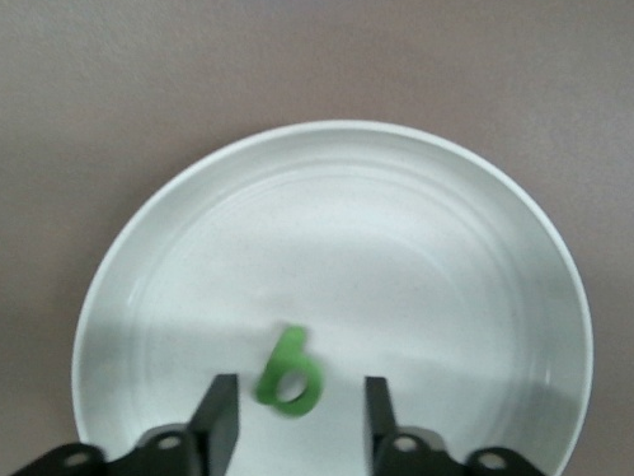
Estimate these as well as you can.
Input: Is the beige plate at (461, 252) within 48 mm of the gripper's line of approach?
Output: No.
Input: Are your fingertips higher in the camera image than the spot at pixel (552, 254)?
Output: No.
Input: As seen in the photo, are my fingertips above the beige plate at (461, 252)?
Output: No.
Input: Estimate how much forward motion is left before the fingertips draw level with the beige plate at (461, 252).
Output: ~42 mm.
